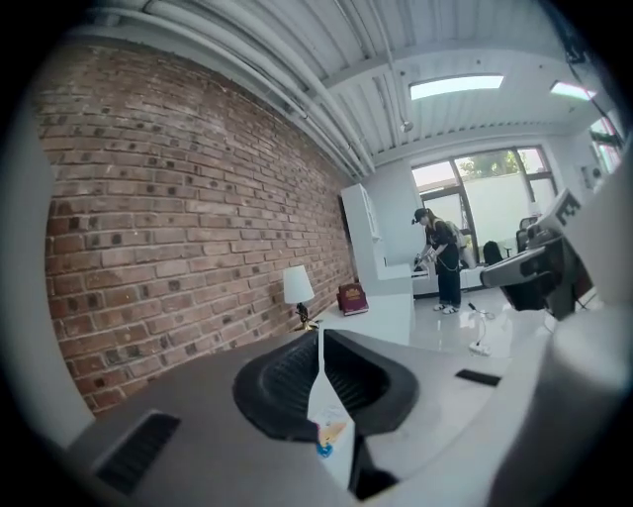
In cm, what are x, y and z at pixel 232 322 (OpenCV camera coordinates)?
(-36.2, 28.4, 54.1)

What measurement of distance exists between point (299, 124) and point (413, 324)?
8.467 feet

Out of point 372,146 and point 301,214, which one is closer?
point 301,214

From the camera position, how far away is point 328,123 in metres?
1.25

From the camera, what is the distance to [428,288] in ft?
7.52

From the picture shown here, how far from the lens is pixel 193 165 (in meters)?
0.47

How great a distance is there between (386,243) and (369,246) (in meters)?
1.19

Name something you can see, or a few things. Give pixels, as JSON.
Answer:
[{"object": "packet", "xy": [326, 437]}]

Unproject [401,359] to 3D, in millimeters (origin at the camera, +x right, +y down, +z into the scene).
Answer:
(38, 49, 56)

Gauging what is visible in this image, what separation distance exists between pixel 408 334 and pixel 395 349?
26.63 inches

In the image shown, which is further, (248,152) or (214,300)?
(248,152)

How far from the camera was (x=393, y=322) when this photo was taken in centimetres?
69.3

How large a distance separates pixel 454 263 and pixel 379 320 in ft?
6.06

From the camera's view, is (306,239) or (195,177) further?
(306,239)

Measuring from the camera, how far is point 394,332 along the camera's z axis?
0.61 metres

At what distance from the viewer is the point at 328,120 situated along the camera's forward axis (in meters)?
1.22

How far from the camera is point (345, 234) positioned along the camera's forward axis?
5.877 ft

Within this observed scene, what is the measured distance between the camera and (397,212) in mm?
2476
